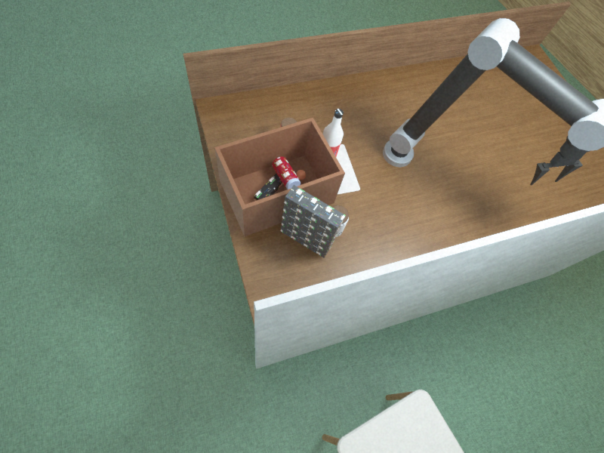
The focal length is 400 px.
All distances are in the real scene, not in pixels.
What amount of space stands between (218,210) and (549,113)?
181.9 centimetres

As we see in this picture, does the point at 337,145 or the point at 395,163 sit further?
the point at 395,163

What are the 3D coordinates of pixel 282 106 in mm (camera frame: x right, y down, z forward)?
(-85, -531, 1761)

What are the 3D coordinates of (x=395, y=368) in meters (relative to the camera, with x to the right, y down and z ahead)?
(0.496, 0.757, 2.113)

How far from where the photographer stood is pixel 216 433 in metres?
1.899

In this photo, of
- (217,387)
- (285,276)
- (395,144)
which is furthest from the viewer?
(217,387)

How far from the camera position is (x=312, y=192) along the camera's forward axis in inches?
55.20

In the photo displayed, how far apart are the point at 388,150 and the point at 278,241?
0.618 m

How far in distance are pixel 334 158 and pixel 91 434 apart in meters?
1.688

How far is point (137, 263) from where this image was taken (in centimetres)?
220.8

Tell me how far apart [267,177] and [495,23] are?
91.3cm

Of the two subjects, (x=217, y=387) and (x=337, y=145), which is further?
(x=217, y=387)

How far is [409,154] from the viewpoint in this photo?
167.8 centimetres

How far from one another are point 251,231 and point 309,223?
260 mm

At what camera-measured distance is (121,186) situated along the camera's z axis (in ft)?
7.873

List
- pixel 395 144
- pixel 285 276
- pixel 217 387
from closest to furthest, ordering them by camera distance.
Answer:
pixel 285 276, pixel 395 144, pixel 217 387

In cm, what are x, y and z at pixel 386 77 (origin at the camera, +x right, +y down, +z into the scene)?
(40.3, -71.5, 190.3)

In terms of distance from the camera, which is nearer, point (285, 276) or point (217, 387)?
point (285, 276)

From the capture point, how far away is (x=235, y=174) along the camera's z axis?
154.8cm

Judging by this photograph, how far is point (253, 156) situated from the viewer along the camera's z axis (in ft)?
4.916

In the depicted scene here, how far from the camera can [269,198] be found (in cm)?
130.9

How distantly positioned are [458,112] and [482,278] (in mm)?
793

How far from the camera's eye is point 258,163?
155.6 centimetres
